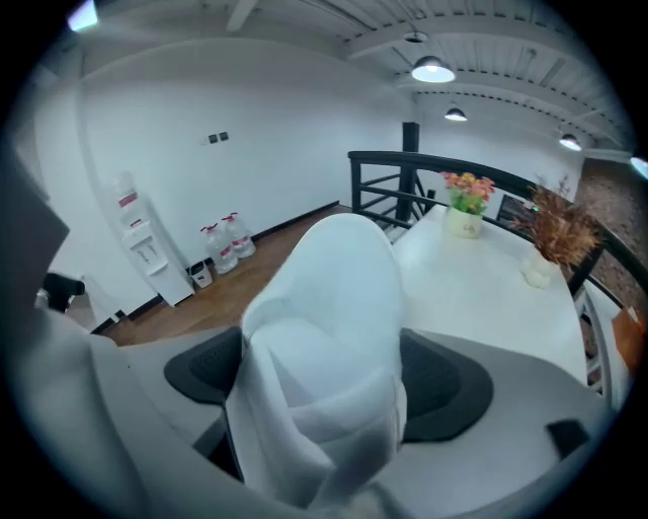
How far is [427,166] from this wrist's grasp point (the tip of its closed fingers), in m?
0.920

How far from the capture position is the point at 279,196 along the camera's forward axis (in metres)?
2.171

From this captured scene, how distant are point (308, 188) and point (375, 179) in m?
1.473

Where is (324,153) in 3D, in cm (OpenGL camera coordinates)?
(4.6, 177.1, -233.3)

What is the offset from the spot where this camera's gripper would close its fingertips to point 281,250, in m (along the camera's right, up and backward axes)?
(-0.507, 0.128, -1.825)

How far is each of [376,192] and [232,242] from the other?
66.41 inches

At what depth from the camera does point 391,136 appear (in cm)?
333.7

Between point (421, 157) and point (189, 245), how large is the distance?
7.832 feet

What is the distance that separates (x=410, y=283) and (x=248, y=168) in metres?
2.158

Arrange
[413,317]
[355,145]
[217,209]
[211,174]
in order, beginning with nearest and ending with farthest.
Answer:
[413,317] → [211,174] → [217,209] → [355,145]

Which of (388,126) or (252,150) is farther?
(388,126)

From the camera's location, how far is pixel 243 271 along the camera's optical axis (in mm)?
1671

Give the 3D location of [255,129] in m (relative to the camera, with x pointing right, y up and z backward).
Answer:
(-0.835, 1.610, -1.509)

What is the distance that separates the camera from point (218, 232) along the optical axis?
1.554 meters

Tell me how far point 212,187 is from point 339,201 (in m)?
2.332

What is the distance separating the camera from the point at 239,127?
1.377m

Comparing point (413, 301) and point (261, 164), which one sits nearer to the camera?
point (413, 301)

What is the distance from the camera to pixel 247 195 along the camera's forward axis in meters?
1.841

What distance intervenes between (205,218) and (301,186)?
4.910ft

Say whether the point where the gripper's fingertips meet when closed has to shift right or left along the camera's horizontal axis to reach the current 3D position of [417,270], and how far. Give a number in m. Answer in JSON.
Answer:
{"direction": "right", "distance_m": 0.225}

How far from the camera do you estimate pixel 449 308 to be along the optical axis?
8.84 inches

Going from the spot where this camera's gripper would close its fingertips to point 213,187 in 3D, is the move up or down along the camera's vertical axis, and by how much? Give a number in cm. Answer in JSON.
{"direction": "up", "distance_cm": 88.6}

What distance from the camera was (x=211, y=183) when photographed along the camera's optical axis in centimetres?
147.6

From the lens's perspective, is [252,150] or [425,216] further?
[252,150]

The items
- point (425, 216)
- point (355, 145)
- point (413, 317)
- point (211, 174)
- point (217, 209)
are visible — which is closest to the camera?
point (413, 317)

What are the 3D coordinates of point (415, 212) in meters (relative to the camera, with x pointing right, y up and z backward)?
(1.614, 0.763, -2.335)

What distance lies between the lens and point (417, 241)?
1.314 feet
